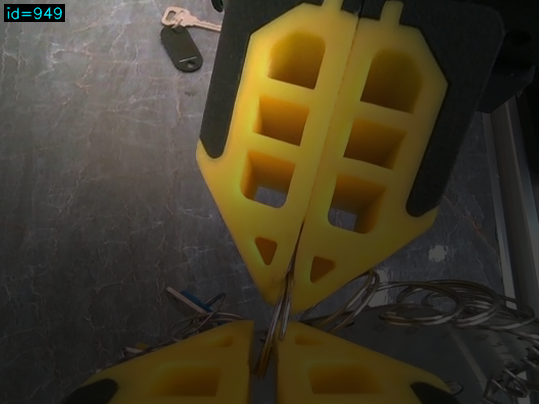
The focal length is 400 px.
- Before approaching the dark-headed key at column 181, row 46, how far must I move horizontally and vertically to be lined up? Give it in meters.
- Left: 0.064 m, then up: 0.037 m.
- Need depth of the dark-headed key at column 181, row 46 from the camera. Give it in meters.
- Around 0.308 m.
